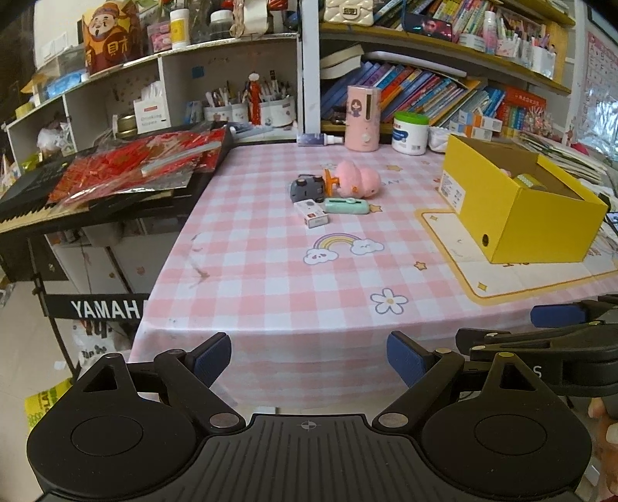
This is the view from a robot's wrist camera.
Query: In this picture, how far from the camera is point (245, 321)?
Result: approx. 0.285 meters
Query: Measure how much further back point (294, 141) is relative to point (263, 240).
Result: approx. 0.420 meters
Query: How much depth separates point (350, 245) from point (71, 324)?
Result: approx. 0.524 meters
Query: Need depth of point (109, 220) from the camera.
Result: approx. 0.501 meters
